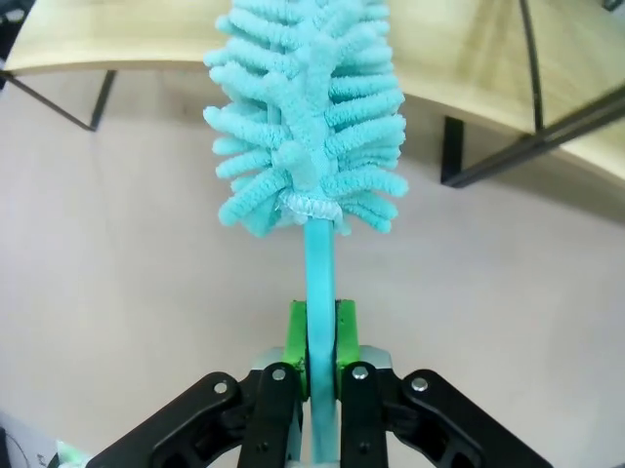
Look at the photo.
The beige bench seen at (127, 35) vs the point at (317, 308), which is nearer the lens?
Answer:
point at (317, 308)
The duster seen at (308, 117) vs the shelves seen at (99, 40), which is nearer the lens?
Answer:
duster
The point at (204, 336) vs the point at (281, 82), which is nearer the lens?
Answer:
point at (281, 82)
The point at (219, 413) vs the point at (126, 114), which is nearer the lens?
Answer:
point at (219, 413)
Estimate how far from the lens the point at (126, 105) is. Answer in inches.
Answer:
13.4
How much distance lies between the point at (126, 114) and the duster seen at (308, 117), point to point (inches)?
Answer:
13.2
